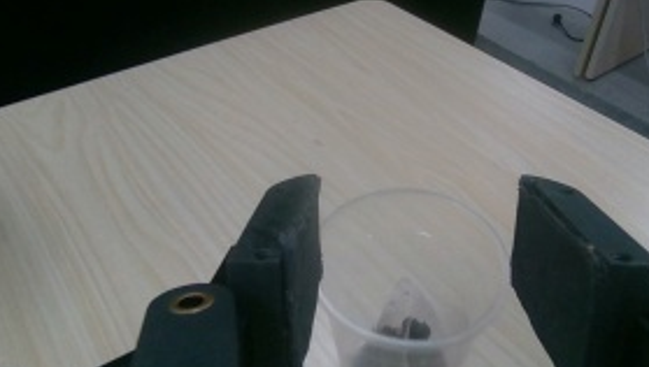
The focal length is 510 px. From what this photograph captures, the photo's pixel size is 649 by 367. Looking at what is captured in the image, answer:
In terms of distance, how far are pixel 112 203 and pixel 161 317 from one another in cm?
29.1

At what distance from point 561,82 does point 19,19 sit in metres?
1.46

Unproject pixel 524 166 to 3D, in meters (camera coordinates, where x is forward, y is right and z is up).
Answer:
(0.347, 0.142, 0.012)

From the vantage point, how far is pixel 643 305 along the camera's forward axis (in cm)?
6.7

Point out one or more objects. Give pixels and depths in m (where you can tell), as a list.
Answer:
- wooden table (112, 168): 0.358 m
- clear plastic cup (408, 303)

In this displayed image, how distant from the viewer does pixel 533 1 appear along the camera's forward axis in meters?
1.99

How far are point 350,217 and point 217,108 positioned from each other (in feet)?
0.79

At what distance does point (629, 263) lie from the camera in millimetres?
66

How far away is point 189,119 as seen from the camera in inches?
15.65

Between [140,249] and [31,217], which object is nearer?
[140,249]

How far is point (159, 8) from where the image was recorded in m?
0.85

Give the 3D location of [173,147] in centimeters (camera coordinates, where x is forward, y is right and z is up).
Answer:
(37.3, -10.7, 2.6)

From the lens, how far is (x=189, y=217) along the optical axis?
32.3 centimetres

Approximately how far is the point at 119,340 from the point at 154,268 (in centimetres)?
4.5

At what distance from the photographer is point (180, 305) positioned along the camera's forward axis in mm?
69

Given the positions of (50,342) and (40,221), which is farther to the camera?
(40,221)

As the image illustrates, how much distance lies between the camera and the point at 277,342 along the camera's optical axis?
3.04 inches
